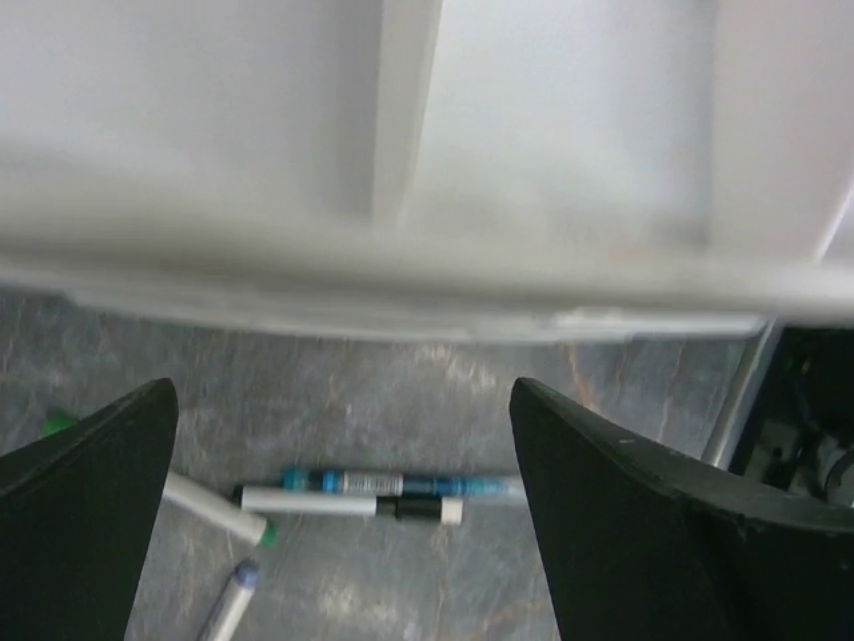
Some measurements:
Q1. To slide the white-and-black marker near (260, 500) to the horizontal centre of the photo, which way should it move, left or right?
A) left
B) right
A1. B)

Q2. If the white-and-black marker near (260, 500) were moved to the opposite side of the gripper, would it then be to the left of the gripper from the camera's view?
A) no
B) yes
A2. A)

